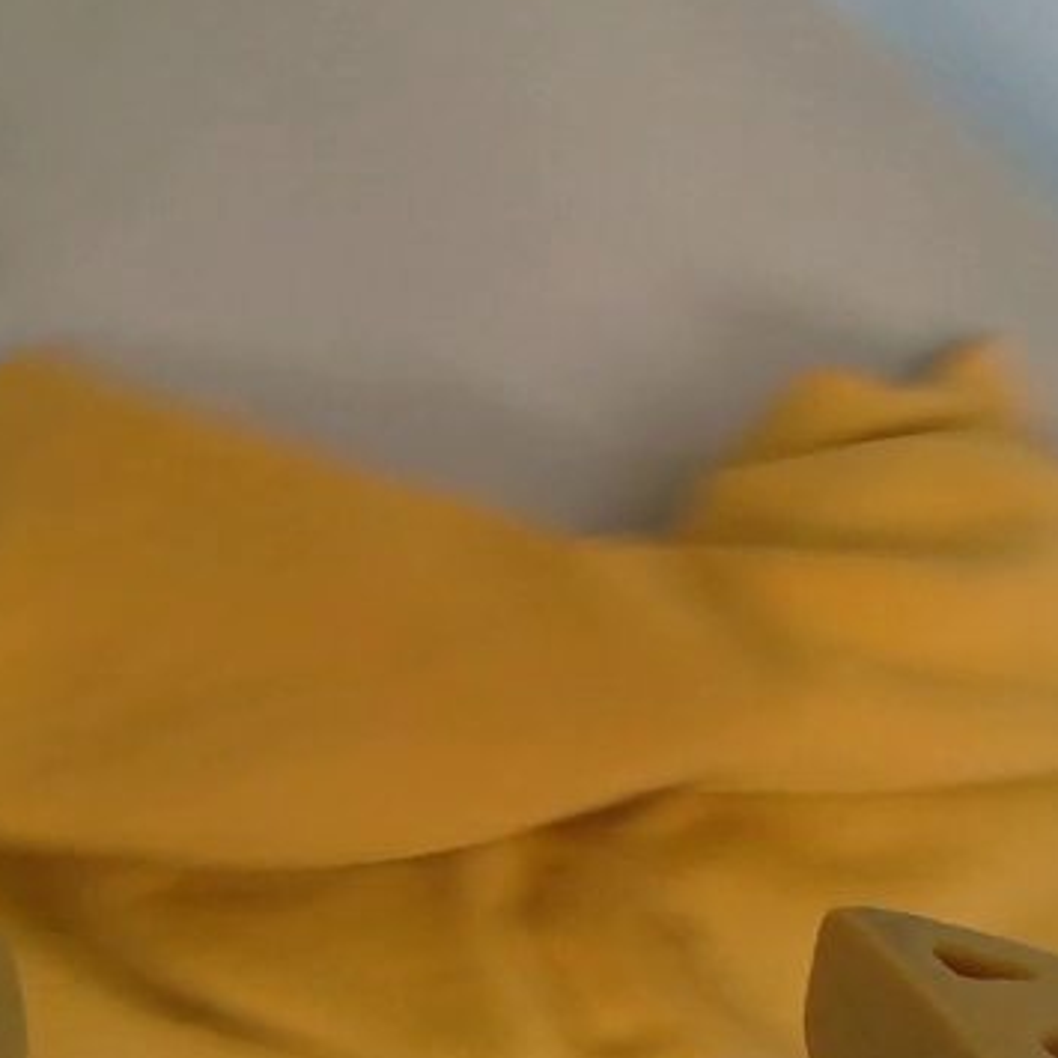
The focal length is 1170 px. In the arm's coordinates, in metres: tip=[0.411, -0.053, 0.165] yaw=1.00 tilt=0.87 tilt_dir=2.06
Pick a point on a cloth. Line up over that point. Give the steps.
Cloth: pixel (359, 794)
Spot straight below the gripper: (41, 916)
Error right in the picture ≈ 0.050 m
Error up in the picture ≈ 0.022 m
Picture right, in the arm's axes = (cos(yaw), sin(yaw)) = (cos(1.00), sin(1.00)) = (0.540, 0.841)
Picture up, in the arm's axes = (-sin(yaw), cos(yaw)) = (-0.841, 0.540)
Move = error right · picture right + error up · picture up = 0.050 · (0.540, 0.841) + 0.022 · (-0.841, 0.540) = (0.008, 0.054) m
Goal = tip + move = (0.411, -0.053) + (0.008, 0.054) = (0.419, 0.001) m
Length of the move = √(0.008² + 0.054²) = 0.055 m
Lined up to begin with (within 0.02 m)? 0.055 ≥ 0.02, so no
